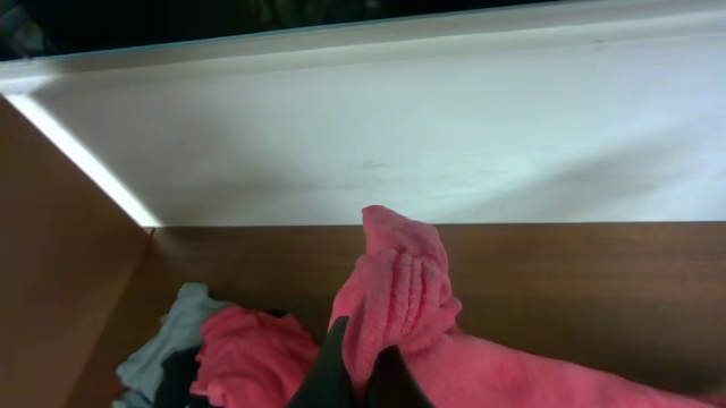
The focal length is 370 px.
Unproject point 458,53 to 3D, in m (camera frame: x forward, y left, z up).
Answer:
(0.448, -0.116, 0.184)

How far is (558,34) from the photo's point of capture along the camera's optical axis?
0.421 m

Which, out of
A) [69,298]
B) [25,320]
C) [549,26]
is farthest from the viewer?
[69,298]

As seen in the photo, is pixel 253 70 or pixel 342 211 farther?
pixel 342 211

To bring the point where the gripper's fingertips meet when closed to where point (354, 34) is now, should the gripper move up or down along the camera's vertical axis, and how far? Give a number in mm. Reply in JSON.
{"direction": "up", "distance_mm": 242}

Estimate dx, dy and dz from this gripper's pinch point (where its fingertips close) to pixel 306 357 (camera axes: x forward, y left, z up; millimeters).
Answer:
(435, 82, -188)

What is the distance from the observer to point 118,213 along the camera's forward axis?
0.732 m

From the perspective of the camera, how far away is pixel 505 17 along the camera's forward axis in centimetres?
43.4

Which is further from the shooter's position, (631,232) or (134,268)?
(134,268)

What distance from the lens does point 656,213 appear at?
0.655 m

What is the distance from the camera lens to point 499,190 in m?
0.642

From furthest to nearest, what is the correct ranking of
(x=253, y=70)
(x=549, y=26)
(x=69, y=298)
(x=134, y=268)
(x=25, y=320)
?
(x=134, y=268) → (x=69, y=298) → (x=25, y=320) → (x=253, y=70) → (x=549, y=26)

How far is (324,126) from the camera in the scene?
0.559 metres

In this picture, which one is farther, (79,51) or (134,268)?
(134,268)

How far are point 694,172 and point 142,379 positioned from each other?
942mm

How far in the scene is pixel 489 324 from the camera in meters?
0.596

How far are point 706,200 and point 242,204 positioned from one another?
2.732ft

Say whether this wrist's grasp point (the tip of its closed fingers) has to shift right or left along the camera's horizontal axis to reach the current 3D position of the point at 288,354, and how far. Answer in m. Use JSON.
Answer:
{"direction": "left", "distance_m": 0.105}

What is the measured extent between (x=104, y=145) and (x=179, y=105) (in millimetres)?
199

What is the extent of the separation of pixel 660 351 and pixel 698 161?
0.953 feet

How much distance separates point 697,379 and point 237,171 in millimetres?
768

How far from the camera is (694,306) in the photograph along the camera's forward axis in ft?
1.862

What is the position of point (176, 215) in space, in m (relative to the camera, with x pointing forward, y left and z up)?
(0.795, 0.407, -0.025)

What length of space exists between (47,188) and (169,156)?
19.1 centimetres

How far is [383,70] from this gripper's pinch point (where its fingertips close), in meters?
0.434

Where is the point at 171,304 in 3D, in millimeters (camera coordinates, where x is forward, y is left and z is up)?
(701, 368, -191)

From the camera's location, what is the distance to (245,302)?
2.240 ft
